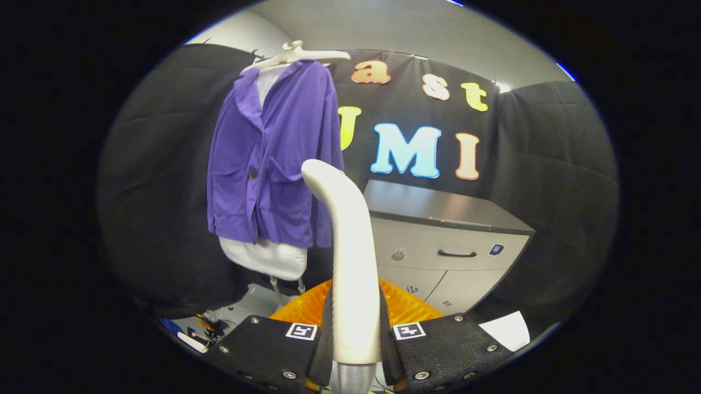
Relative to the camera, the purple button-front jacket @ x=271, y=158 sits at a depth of 36.5cm.
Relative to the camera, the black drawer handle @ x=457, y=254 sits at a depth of 38.7cm.
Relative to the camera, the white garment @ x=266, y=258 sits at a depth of 43.3cm.
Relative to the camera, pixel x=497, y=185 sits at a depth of 81.4cm.
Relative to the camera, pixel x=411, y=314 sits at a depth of 8.1cm.
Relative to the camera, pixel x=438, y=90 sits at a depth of 78.0cm.
